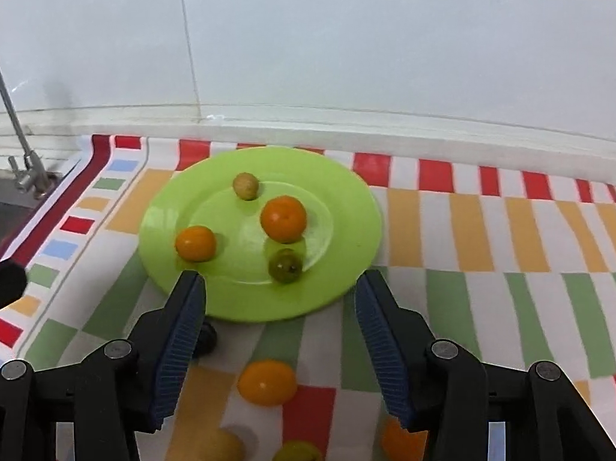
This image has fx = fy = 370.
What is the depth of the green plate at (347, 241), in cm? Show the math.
Actual size ≈ 21.8 cm
Edge pixels: (138, 234), (382, 234)
Apparent size = 382 − 138 = 244 px
Distance from the camera = focal length × actual size ÷ apparent size = 370 × 21.8 ÷ 244 = 33.1 cm
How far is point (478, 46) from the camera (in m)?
0.33
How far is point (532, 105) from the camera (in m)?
0.35
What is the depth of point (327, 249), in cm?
31.2
